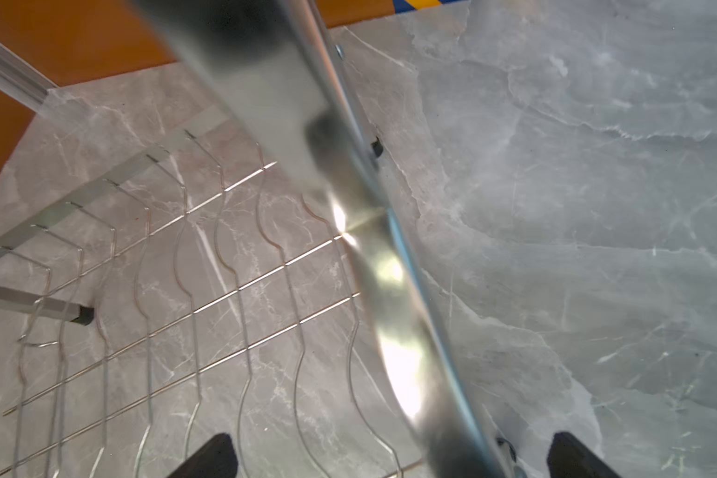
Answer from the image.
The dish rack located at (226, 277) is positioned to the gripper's left.
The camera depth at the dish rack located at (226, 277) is 27.0 centimeters.
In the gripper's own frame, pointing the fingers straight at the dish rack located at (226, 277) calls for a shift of 14.3 centimeters to the left and 3.9 centimeters down.
